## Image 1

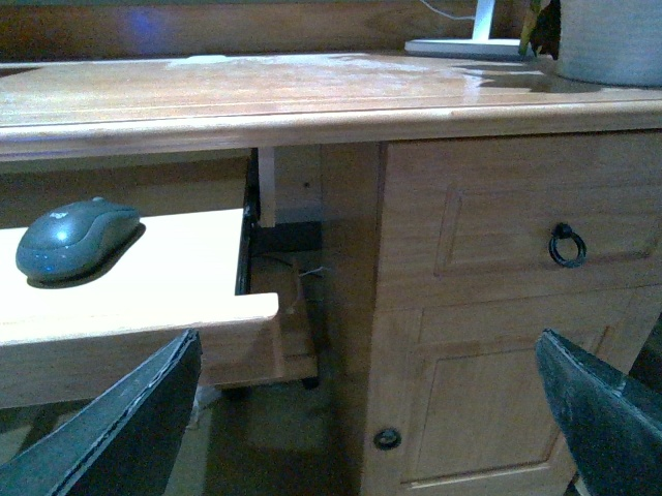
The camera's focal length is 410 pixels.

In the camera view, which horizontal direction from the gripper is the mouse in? left
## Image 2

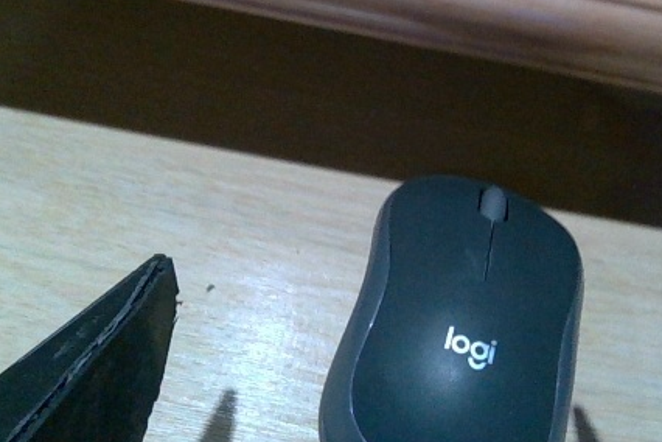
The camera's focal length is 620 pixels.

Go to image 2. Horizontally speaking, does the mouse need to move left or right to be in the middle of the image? left
